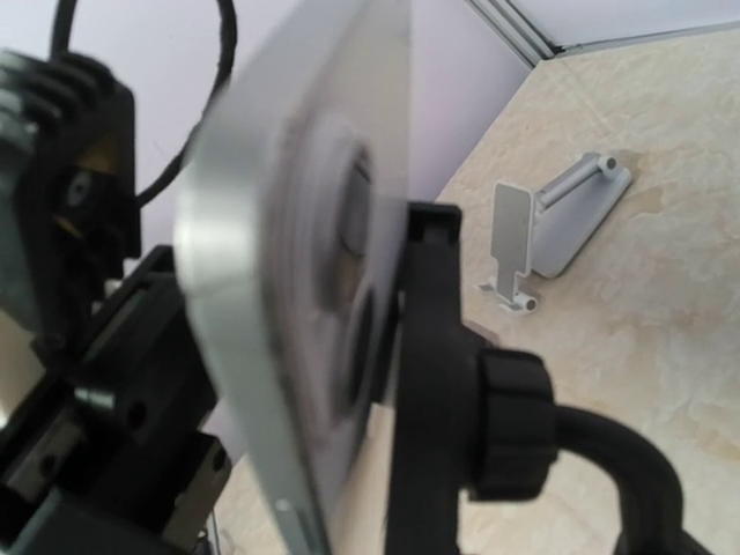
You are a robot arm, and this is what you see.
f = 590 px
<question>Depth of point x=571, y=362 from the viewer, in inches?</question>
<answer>approximately 15.1 inches</answer>
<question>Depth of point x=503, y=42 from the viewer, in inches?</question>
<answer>approximately 29.9 inches</answer>
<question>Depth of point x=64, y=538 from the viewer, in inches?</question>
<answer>approximately 4.3 inches</answer>
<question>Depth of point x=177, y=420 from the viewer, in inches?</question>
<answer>approximately 6.6 inches</answer>
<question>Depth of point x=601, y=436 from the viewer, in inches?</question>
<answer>approximately 3.5 inches</answer>
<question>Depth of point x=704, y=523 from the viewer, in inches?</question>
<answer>approximately 9.7 inches</answer>
